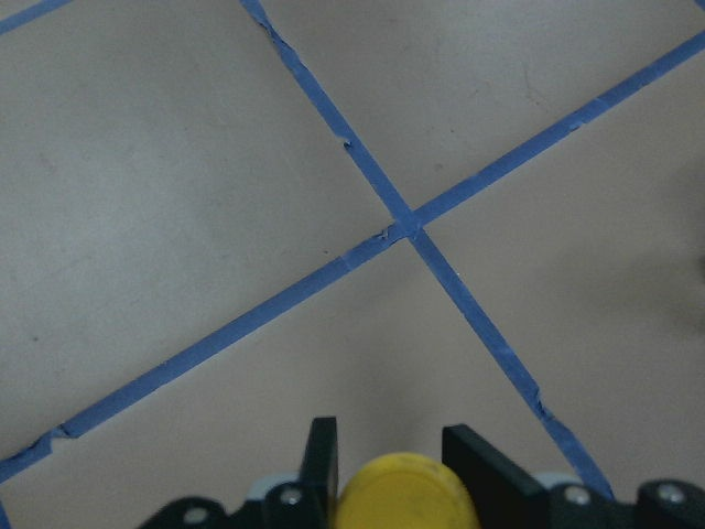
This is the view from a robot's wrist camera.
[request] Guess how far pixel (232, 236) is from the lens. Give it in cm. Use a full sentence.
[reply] The estimated depth of pixel (232, 236) from the camera is 27.2 centimeters.
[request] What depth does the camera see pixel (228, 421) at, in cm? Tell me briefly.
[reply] The depth at pixel (228, 421) is 24.5 centimeters.
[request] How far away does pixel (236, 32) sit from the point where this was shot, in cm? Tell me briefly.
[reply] From the lens, pixel (236, 32) is about 30.9 centimeters away.
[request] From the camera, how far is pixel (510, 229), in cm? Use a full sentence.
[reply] The distance from the camera to pixel (510, 229) comes out to 27.2 centimeters.
